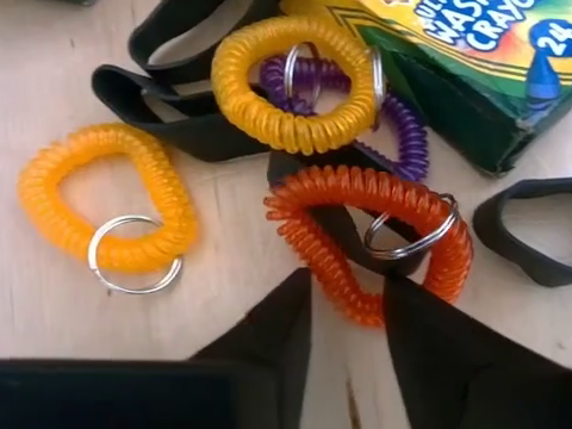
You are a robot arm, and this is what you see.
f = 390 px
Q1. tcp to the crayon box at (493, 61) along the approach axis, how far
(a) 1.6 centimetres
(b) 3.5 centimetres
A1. (a)

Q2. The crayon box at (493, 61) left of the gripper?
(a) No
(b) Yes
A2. (a)

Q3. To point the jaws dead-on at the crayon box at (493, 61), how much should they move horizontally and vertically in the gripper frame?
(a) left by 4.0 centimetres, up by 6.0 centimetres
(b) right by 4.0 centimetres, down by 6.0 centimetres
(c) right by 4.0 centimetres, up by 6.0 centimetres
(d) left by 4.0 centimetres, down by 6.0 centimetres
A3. (c)

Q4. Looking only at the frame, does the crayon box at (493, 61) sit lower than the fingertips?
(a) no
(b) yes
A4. (a)

